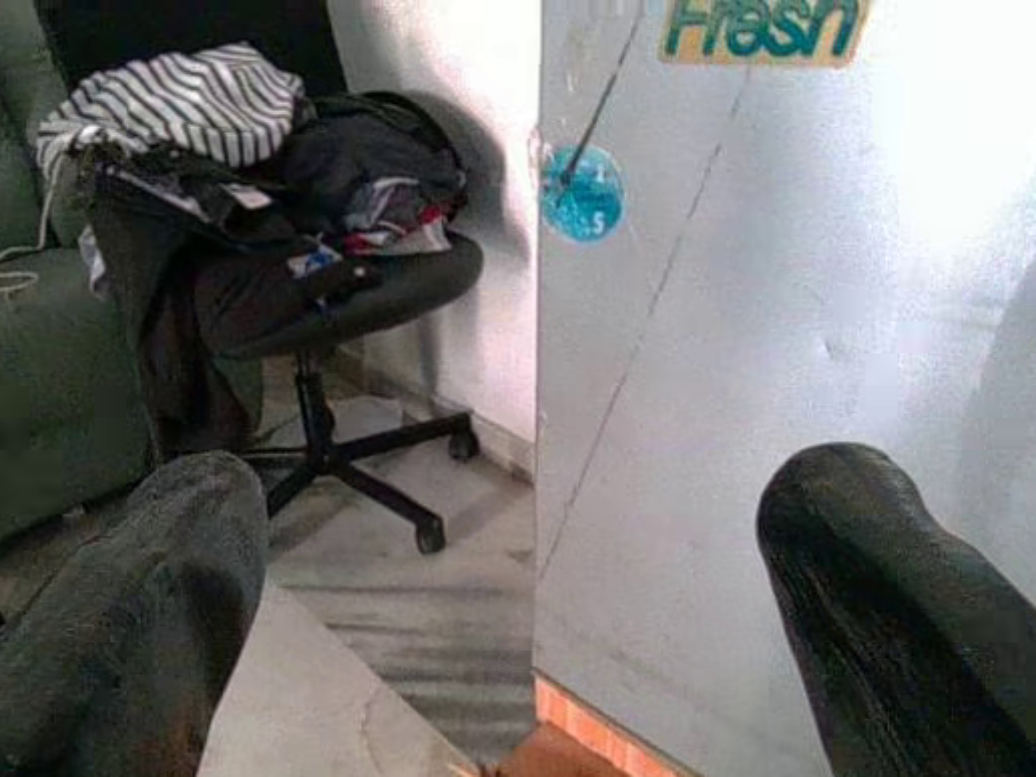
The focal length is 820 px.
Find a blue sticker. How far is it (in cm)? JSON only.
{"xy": [583, 195], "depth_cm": 54.6}
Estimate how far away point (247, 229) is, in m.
1.020
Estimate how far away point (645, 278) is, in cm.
53.6
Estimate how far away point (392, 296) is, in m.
1.102
